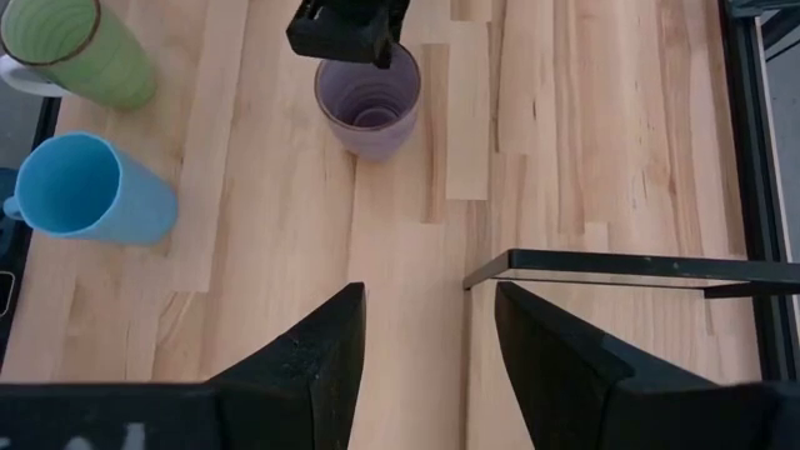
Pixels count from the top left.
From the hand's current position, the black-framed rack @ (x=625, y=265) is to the right.
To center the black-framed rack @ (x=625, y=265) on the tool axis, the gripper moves 11 cm to the right and 4 cm down.
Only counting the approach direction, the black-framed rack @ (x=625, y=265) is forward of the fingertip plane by 10 cm.
